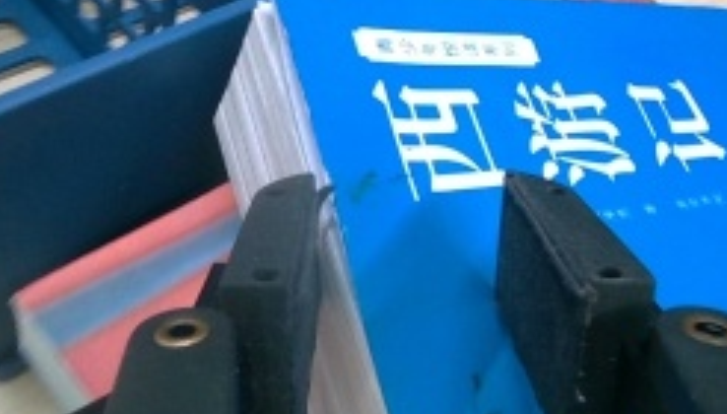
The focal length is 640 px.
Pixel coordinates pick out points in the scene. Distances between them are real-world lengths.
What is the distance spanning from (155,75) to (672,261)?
11.0cm

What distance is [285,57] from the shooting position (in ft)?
0.38

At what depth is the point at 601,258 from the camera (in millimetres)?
72

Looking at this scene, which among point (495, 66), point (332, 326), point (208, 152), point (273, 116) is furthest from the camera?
point (208, 152)

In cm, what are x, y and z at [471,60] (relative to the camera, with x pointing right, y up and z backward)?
(2.4, 3.3, -14.2)

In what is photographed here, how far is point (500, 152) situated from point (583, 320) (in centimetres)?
6.3

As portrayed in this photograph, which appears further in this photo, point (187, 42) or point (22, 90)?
point (187, 42)

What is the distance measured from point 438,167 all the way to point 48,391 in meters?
0.13

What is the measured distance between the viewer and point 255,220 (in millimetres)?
82

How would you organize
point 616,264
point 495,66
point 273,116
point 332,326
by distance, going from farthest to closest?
point 495,66, point 273,116, point 332,326, point 616,264

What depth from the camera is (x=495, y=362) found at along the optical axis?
0.300 ft

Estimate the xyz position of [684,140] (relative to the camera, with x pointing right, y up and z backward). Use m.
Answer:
(0.076, 0.016, -0.153)

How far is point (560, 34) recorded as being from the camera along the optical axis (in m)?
0.16

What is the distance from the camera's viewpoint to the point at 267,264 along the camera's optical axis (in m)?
0.07

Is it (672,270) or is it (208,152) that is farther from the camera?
(208,152)

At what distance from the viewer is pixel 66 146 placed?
0.13m

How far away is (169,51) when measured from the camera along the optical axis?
13.2cm

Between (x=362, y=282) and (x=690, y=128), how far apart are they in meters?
0.11

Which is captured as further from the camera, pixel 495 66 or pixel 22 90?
pixel 495 66

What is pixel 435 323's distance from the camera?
0.09 meters

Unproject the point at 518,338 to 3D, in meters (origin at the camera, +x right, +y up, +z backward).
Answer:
(0.021, -0.018, -0.089)

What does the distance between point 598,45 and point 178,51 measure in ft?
0.33

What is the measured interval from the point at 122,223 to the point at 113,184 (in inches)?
0.77
